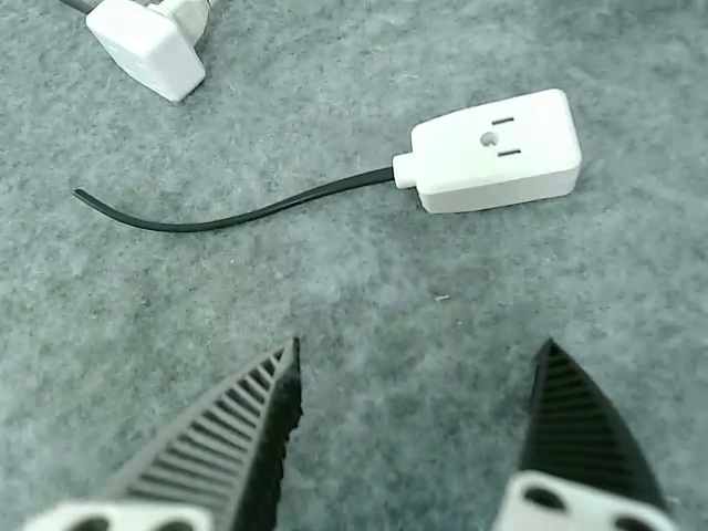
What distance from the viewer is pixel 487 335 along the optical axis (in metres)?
0.153

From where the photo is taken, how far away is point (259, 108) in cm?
20.4

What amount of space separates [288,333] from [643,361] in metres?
0.106

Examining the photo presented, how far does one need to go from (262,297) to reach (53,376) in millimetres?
81

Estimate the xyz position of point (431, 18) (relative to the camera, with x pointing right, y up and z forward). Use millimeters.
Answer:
(32, 100, 202)

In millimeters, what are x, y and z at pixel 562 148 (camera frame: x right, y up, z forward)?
(62, 35, 149)

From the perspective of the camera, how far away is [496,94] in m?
0.183

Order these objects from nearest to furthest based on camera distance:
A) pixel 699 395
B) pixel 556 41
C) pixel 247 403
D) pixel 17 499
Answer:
1. pixel 247 403
2. pixel 699 395
3. pixel 17 499
4. pixel 556 41

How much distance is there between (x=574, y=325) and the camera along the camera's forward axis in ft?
0.487

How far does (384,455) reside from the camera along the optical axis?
14.7cm

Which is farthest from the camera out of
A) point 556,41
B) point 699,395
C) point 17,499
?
point 556,41

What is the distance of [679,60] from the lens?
17.2cm

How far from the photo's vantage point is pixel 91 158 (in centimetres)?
21.3

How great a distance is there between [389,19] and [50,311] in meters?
0.177

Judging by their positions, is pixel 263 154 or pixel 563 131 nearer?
pixel 563 131

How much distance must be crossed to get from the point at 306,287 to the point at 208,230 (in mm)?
47

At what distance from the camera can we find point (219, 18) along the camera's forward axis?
22.8 cm

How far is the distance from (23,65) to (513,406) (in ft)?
0.889

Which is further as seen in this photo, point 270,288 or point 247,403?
point 270,288

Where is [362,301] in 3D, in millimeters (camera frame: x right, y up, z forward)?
(3, -11, 165)

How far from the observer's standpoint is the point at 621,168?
0.534 ft

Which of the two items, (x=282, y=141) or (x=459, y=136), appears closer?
(x=459, y=136)
